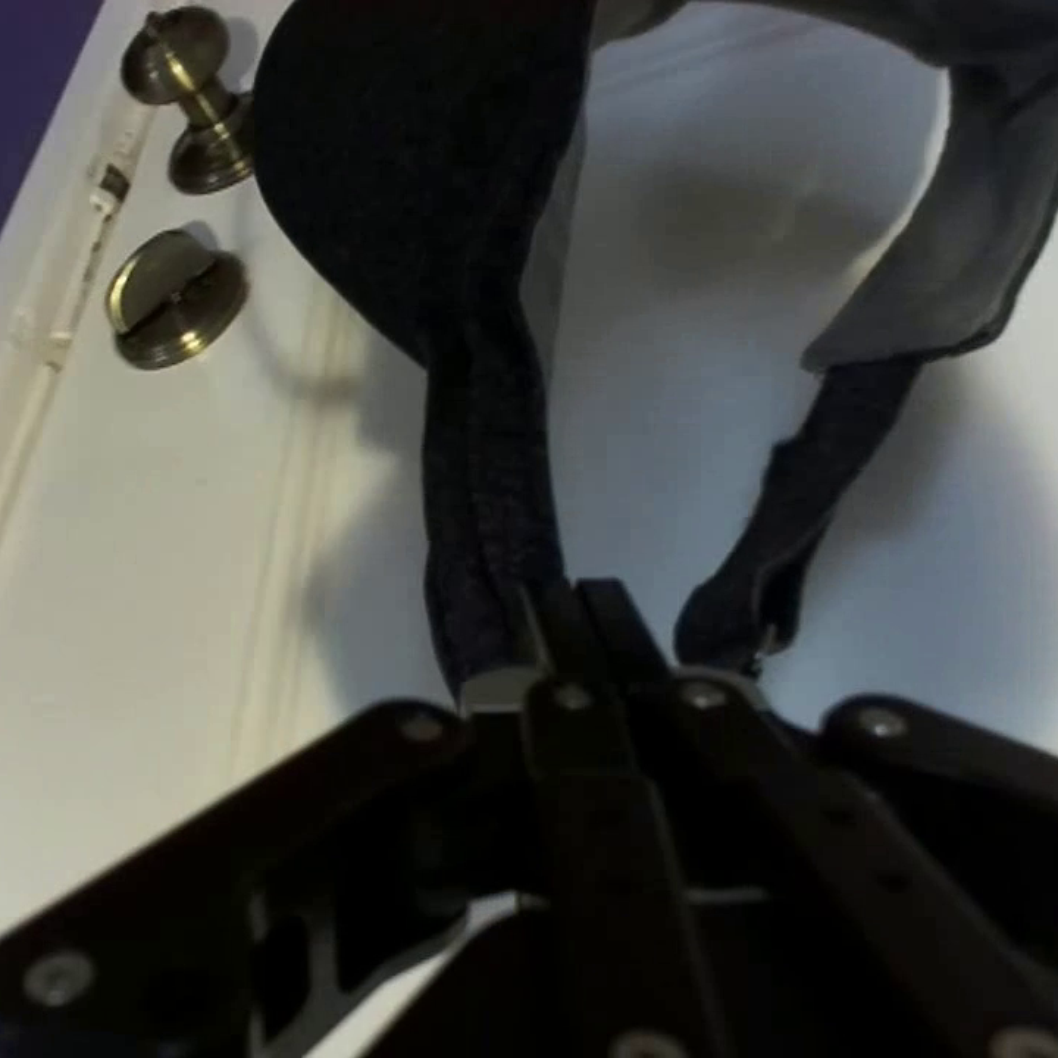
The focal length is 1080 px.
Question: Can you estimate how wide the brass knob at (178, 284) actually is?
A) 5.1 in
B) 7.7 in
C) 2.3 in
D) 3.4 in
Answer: C

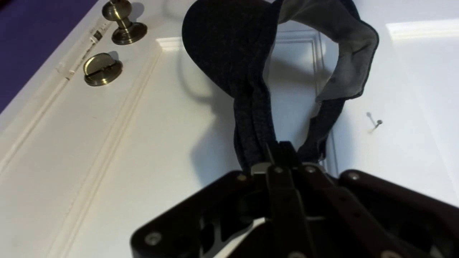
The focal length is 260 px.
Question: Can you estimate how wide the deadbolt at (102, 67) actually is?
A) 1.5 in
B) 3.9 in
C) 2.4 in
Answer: C

